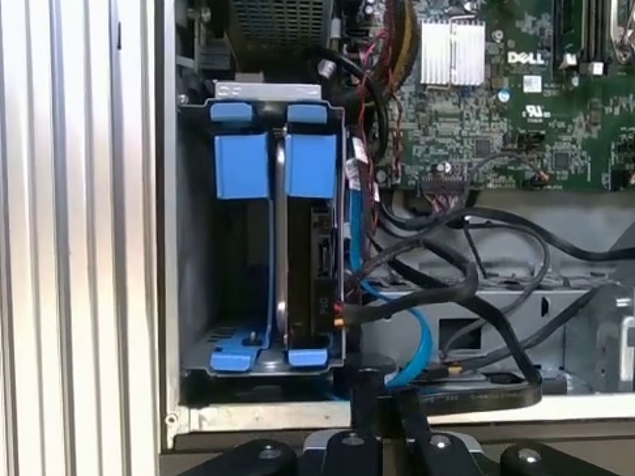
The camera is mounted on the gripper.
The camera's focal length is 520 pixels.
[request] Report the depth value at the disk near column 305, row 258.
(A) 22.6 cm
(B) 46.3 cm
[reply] A
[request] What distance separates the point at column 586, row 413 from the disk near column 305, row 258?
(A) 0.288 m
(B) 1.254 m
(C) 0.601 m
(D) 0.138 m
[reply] D
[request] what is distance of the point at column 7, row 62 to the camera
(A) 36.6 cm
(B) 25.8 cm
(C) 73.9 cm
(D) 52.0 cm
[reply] A
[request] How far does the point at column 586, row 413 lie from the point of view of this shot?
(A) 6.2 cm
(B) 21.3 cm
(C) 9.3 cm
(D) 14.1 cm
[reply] B
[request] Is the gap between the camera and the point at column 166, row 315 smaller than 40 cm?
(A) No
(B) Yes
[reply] B
